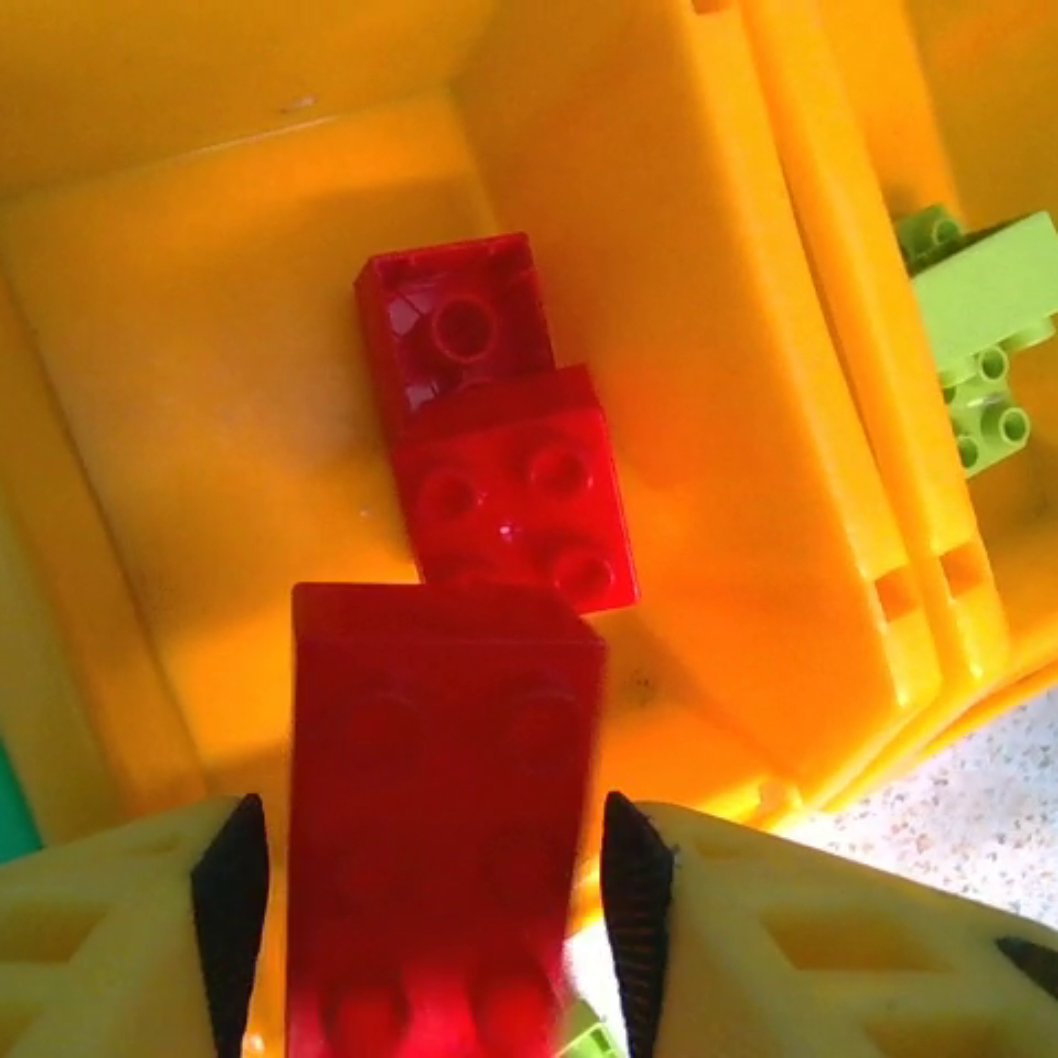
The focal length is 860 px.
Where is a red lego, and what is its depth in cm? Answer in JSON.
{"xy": [446, 699], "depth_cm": 8.6}
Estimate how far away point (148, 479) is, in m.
0.17
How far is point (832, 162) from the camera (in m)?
0.12
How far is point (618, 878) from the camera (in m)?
0.09
